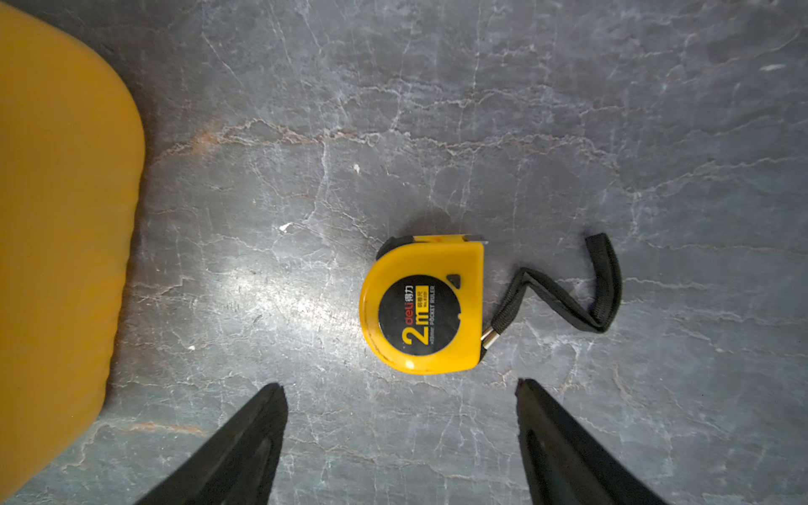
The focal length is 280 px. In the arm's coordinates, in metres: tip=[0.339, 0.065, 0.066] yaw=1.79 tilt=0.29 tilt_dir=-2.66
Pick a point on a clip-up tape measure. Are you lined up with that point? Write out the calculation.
Clip-up tape measure: at (422, 288)
Going straight down, the gripper lands at: (405, 353)
Offset right in the image ≈ 0.006 m
Offset up in the image ≈ 0.028 m
Image right, in the arm's axes = (cos(yaw), sin(yaw)) = (cos(1.79), sin(1.79)) = (-0.217, 0.976)
Image up, in the arm's axes = (-sin(yaw), cos(yaw)) = (-0.976, -0.217)
Move = offset right × image right + offset up × image up = 0.006 × (-0.217, 0.976) + 0.028 × (-0.976, -0.217) = (-0.029, 0.000) m
Goal = tip + move = (0.339, 0.065) + (-0.029, 0.000) = (0.310, 0.065) m
Distance to move = √((-0.029)² + 0.000²) = 0.029 m
Lined up (within 0.02 m)? 0.029 ≥ 0.02, so no
